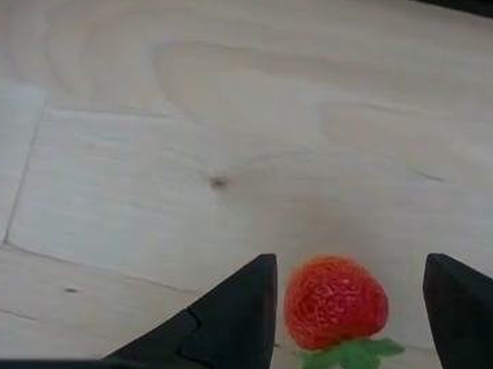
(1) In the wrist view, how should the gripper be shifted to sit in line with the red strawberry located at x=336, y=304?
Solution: Left 0.1cm, then down 0.7cm.
